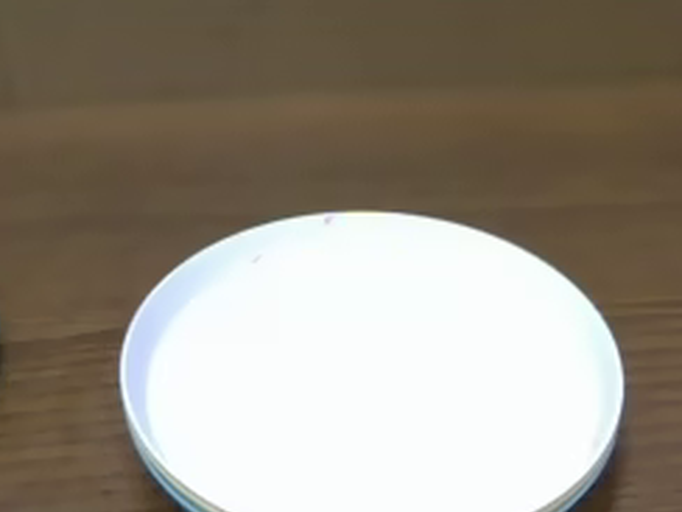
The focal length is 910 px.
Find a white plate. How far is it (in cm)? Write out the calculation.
Position in the image: (370, 373)
Opposite edges: (121, 383), (621, 383)
Apparent span = 621 - 121 = 500 px
Physical span ≈ 18.0 cm
Distance = focal length · physical span / apparent span = 910 · 18.0 / 500 = 32.8 cm
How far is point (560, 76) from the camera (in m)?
0.63
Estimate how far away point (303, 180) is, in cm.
51.9
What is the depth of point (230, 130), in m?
0.59
